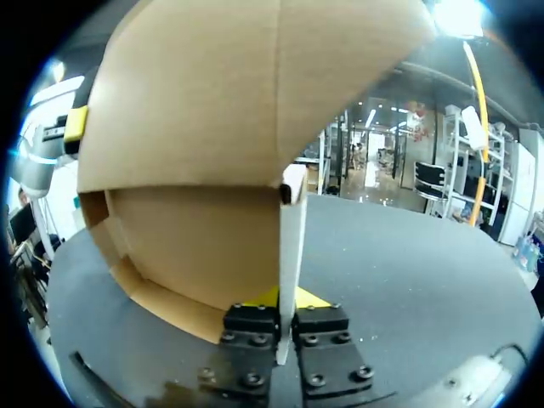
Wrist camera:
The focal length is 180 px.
Please verify whether the lens is less than 70 inches from the surface at <312, 188>. Reply YES or NO.
NO
The surface at <312, 188> from the surface at <361, 346>, distance?
Approximately 105.0 inches
Which is nearer in depth, the surface at <262, 231> or the surface at <365, 346>?
The surface at <262, 231>
The surface at <365, 346> is how far from the surface at <430, 212>?
Approximately 121.5 inches
Which is the far one, the surface at <361, 346> or the surface at <376, 155>?
The surface at <376, 155>
what is distance of the surface at <430, 212> to the camera
Approximately 85.5 inches
